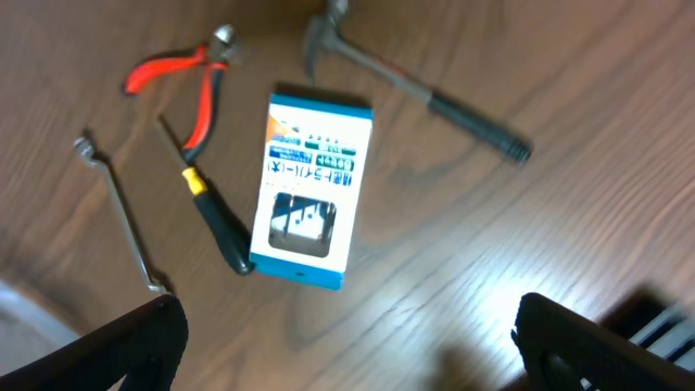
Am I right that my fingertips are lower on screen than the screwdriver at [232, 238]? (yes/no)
Yes.
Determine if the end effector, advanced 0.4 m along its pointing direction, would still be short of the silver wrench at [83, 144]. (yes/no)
no
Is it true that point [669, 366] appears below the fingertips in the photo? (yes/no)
Yes.
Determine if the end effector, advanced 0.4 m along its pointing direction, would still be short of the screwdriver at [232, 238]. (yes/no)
no
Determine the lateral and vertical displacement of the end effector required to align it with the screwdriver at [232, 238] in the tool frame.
You'd move 3.6 in left and 3.1 in down.
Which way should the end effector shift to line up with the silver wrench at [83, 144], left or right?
Left, I think.
